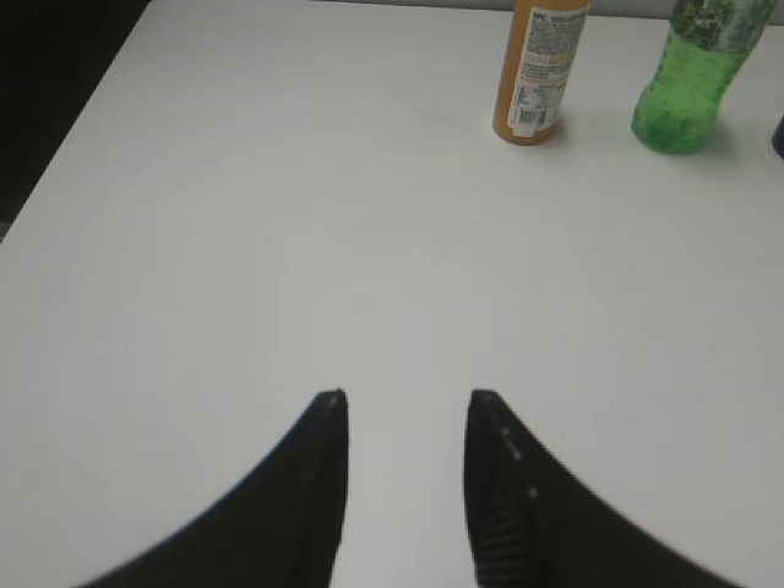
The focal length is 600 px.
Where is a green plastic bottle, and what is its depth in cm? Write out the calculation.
Position in the image: (714, 33)
Edge pixels: (664, 50), (729, 81)
Size in the image = sqrt((729 - 664)^2 + (81 - 50)^2) = 72 px
Physical size ≈ 5.1 cm
Depth = focal length * physical size / size in the image = 600 * 5.1 / 72 = 42.5 cm
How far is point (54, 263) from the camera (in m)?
0.403
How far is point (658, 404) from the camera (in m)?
0.350
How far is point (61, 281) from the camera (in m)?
0.395
